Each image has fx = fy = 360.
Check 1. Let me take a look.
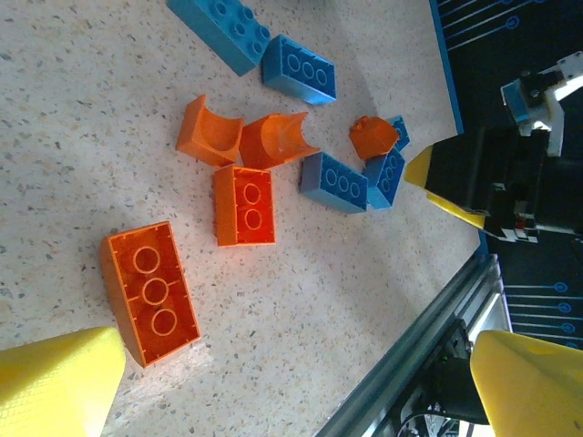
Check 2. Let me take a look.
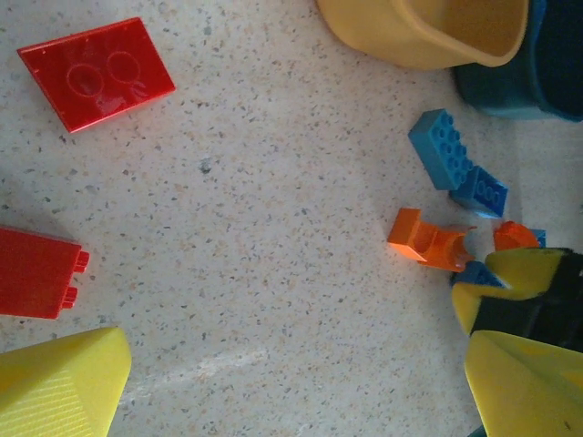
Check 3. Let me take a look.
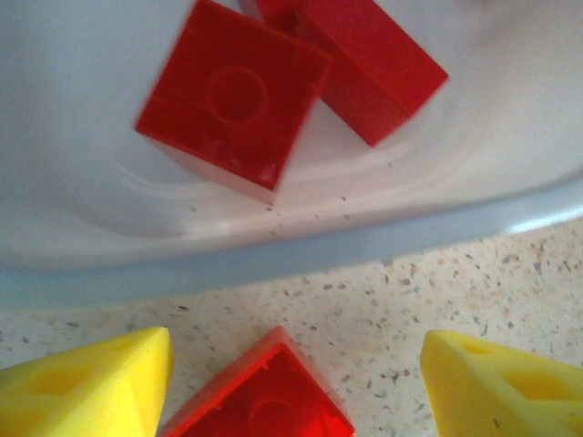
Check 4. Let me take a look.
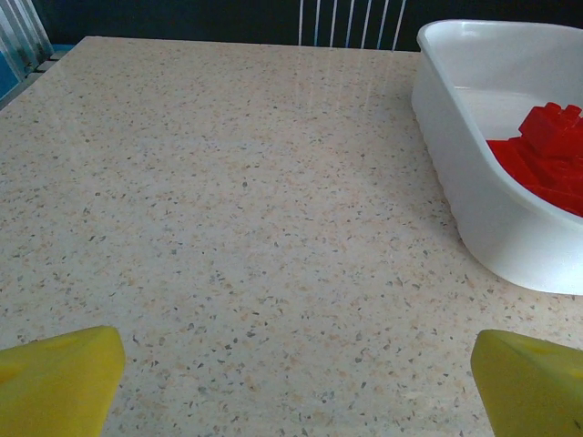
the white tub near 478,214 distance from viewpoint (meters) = 0.19
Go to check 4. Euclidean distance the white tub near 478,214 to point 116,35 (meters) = 0.44
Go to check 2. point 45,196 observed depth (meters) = 0.15
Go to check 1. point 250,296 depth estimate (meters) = 0.24
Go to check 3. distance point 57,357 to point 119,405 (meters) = 0.02
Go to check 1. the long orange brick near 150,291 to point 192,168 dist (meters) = 0.08
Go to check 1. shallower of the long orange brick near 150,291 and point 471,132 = long orange brick near 150,291
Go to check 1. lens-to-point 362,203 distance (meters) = 0.31
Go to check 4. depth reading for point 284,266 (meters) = 0.20
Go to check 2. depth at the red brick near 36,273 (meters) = 0.14
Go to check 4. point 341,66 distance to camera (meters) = 0.38
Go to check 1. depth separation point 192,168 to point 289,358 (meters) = 0.04
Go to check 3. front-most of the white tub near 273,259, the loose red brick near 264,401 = white tub
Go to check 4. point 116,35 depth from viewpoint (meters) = 0.42
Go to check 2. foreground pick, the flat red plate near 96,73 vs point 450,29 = flat red plate near 96,73
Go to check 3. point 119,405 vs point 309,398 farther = point 309,398
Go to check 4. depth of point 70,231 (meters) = 0.21
